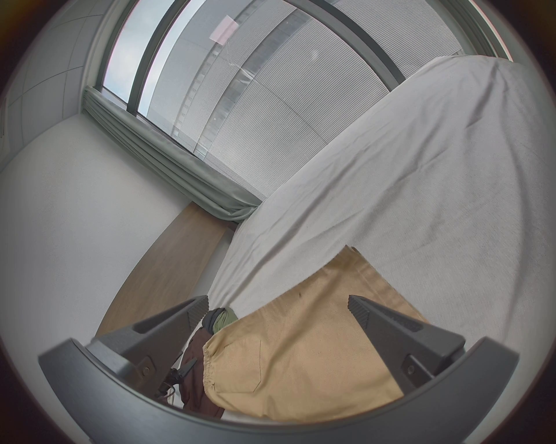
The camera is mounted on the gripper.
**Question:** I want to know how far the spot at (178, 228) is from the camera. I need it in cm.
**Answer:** ~100.3 cm.

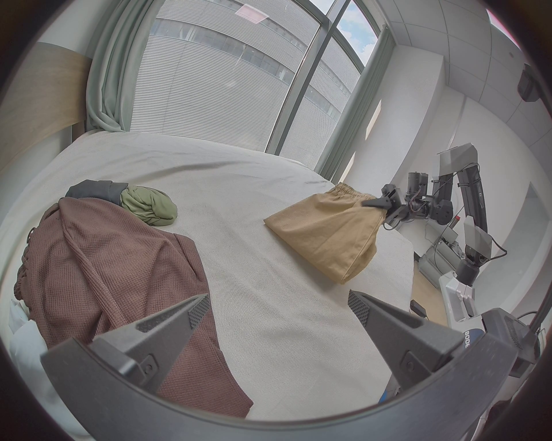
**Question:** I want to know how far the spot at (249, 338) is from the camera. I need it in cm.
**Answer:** ~16.5 cm.

